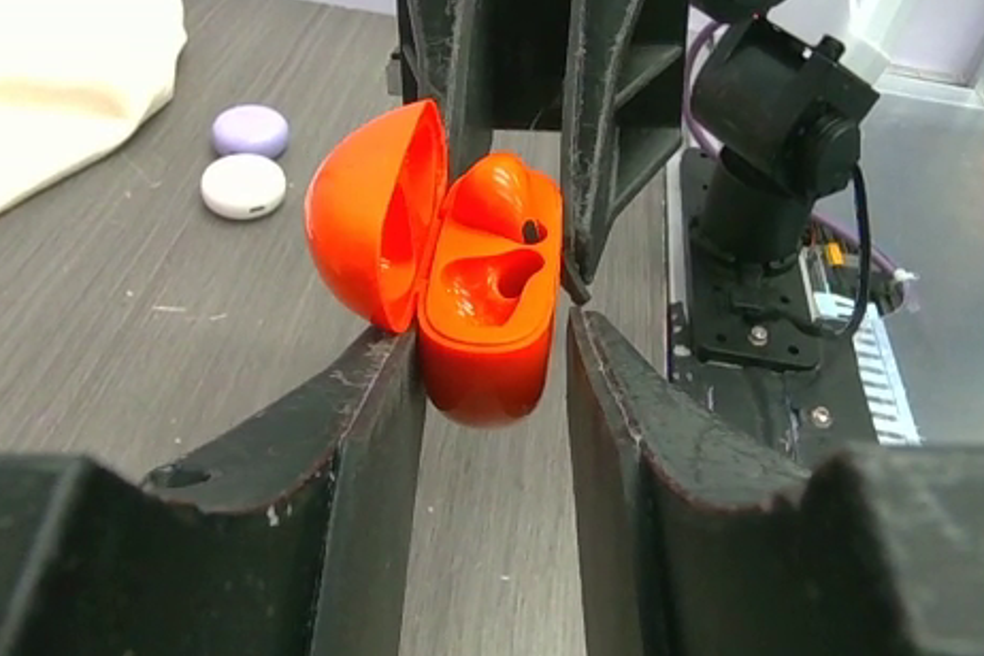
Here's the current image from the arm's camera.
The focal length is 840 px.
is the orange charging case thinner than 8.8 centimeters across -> yes
